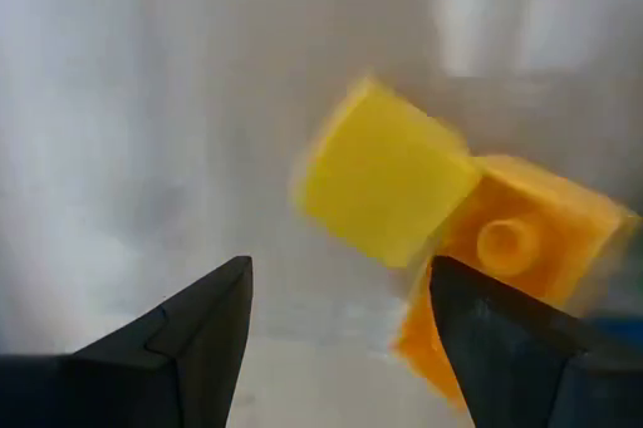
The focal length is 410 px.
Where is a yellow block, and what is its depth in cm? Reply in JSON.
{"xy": [391, 176], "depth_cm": 9.4}
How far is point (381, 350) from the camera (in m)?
0.15
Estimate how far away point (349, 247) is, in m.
0.13
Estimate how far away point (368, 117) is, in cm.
9.1
